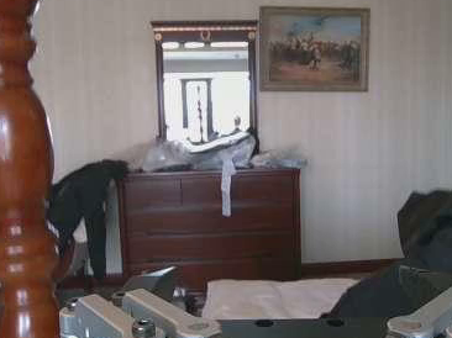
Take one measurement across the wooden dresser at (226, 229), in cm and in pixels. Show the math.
True size: about 115.8 cm
Opposite edges: (119, 233), (298, 227)
Size in the image = sqrt((298 - 119)^2 + (233 - 227)^2) = 179 px
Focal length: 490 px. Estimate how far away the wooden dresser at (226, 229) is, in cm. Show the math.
Distance from the camera = focal length * true size / size in the image = 490 * 115.8 / 179 = 317.0 cm
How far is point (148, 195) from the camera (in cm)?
311.0
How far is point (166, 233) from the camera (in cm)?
313.6
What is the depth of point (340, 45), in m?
3.610
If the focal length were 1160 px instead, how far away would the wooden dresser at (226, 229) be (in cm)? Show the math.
Distance from the camera = focal length * true size / size in the image = 1160 * 115.8 / 179 = 750.4 cm
